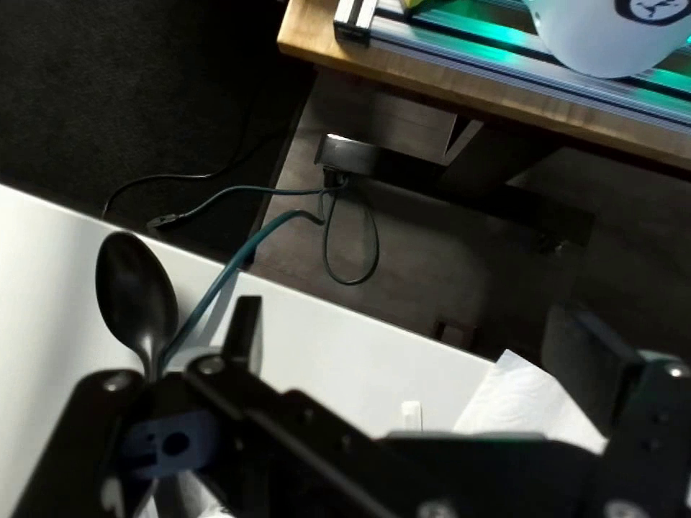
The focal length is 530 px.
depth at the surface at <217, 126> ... 1.31 meters
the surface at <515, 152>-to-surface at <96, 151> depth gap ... 0.57 meters
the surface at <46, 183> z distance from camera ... 1.30 meters
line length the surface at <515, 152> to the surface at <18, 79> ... 1.27 meters
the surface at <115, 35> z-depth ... 1.32 meters
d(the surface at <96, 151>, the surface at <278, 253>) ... 0.54 meters
